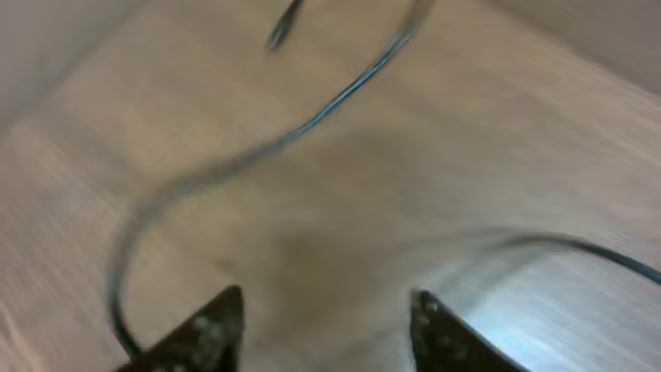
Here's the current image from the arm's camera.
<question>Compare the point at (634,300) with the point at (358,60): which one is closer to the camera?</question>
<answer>The point at (634,300)</answer>
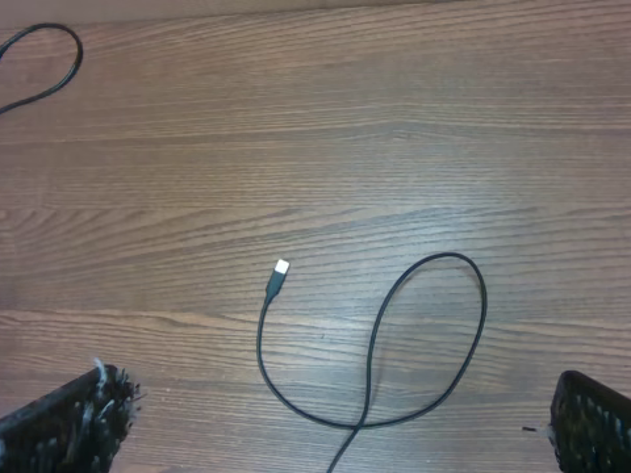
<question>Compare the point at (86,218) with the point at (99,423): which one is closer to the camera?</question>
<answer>The point at (99,423)</answer>
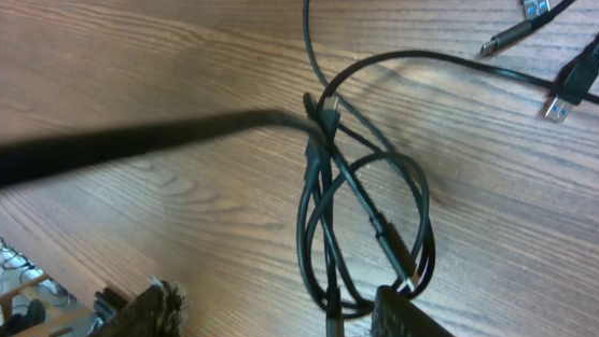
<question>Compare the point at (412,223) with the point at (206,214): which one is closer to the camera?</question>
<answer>The point at (412,223)</answer>
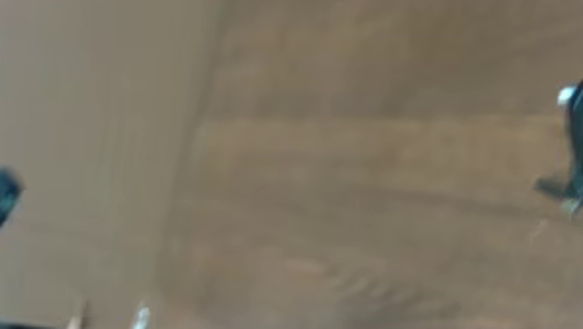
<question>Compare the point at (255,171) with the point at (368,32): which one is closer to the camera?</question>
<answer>The point at (368,32)</answer>
